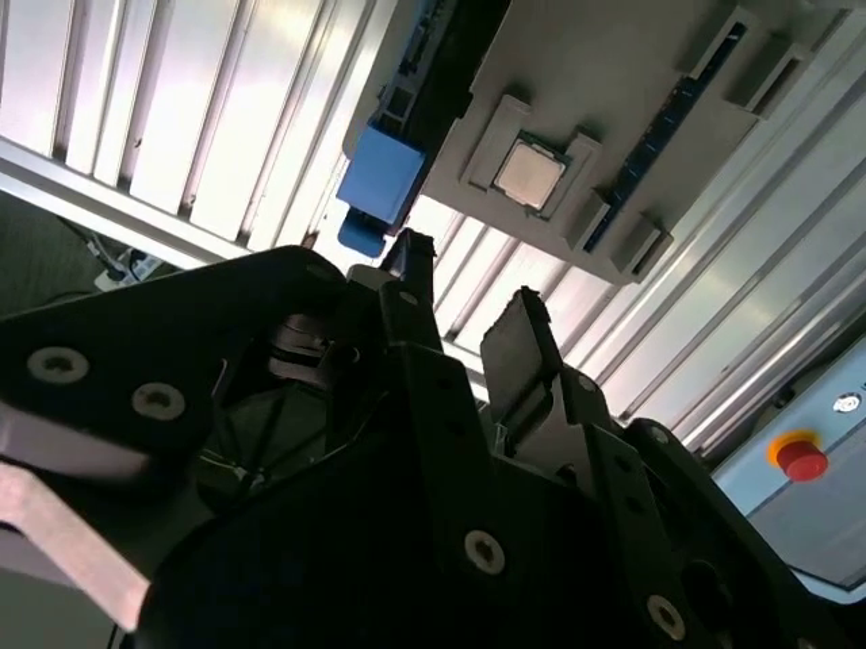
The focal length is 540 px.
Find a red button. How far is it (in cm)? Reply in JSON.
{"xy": [801, 460], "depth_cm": 37.4}
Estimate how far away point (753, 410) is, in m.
0.422
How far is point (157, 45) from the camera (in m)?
0.300
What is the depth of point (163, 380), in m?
0.071
